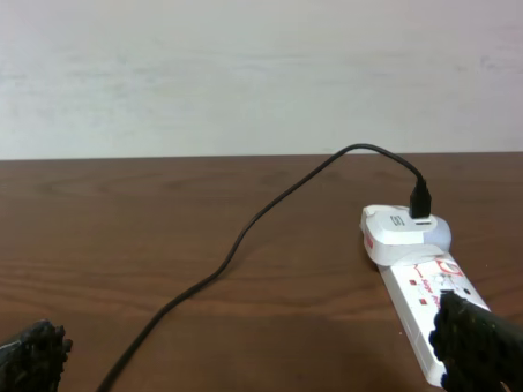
* **distance from fingertips to the white adapter at pixel (406,242):** 26cm
